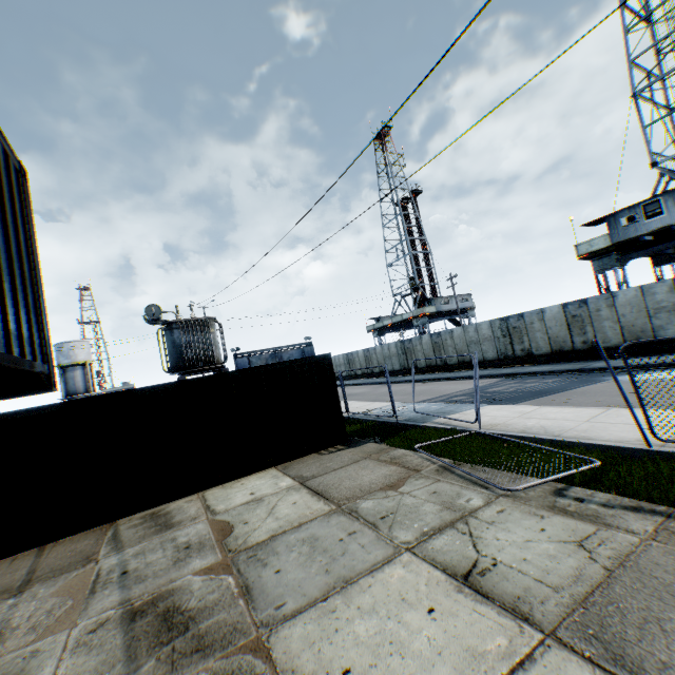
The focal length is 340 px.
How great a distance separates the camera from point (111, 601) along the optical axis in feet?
15.6

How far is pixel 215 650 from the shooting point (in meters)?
3.51

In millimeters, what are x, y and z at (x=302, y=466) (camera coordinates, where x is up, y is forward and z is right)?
(-3598, 9398, -984)

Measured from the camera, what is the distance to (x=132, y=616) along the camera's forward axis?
4.33 m

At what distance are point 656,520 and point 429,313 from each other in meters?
38.6

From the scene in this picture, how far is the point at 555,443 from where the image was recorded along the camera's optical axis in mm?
7641

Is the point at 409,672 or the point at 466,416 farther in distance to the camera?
the point at 466,416

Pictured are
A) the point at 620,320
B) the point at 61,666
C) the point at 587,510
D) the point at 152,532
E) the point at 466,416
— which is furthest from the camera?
the point at 620,320

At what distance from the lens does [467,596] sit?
3.56 metres

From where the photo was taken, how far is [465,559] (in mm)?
4148

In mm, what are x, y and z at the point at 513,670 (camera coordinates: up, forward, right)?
(-2663, 2701, 1405)

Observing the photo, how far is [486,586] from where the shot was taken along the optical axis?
3637 mm

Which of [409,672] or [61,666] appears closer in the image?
[409,672]

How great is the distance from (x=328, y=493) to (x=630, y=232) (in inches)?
902

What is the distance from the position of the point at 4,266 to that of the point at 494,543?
633 cm

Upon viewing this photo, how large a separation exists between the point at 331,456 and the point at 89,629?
635 cm

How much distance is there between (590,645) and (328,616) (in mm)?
2400

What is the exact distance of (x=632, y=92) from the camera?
2130cm

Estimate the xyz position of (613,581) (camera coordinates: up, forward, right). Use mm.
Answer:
(-2440, 3373, 2756)

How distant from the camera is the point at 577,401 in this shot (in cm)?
1131

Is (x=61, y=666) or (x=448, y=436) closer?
(x=61, y=666)

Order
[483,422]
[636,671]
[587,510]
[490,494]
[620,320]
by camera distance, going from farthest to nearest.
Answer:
[620,320] > [483,422] > [490,494] > [587,510] > [636,671]

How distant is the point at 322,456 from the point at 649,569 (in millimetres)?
7650
